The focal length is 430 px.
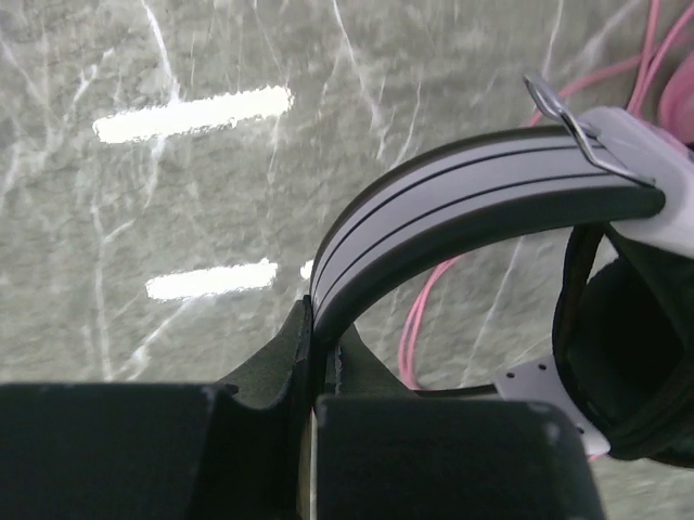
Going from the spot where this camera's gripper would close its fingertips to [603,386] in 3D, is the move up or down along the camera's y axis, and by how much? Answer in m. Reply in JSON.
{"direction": "down", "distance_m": 0.034}

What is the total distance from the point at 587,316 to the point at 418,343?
169 millimetres

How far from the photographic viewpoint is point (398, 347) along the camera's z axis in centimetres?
33.4

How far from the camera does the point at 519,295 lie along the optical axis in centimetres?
32.1

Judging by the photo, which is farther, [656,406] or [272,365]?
[656,406]

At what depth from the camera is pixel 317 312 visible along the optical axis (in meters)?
0.111

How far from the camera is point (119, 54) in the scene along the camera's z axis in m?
0.259

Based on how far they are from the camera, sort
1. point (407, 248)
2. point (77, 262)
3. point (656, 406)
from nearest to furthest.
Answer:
1. point (407, 248)
2. point (656, 406)
3. point (77, 262)

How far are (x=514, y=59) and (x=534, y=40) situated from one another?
1.5 centimetres

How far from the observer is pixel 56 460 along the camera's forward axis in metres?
0.032

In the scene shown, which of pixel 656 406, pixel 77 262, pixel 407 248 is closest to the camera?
pixel 407 248

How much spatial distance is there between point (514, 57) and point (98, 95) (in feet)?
0.867

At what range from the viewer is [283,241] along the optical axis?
302mm

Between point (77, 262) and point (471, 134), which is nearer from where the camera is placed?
point (471, 134)

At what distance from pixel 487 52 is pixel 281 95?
13.2 cm

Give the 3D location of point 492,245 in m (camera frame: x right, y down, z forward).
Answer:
(0.107, -0.013, 0.308)

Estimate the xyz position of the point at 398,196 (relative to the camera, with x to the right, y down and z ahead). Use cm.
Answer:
(1.2, -1.5, 9.7)

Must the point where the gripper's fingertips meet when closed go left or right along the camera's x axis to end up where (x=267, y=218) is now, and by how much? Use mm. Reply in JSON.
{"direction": "left", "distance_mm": 49}

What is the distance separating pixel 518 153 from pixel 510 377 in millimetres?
140

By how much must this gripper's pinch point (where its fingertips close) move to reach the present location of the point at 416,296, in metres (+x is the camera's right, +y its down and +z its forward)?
(0.059, 0.008, 0.170)

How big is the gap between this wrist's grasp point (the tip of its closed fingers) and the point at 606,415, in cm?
12.5

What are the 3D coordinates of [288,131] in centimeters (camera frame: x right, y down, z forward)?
(-3.7, -8.6, 27.7)

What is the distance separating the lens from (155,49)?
0.258 meters

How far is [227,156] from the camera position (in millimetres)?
281

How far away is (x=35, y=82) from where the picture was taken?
26.3 centimetres

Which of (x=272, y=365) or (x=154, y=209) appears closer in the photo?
(x=272, y=365)
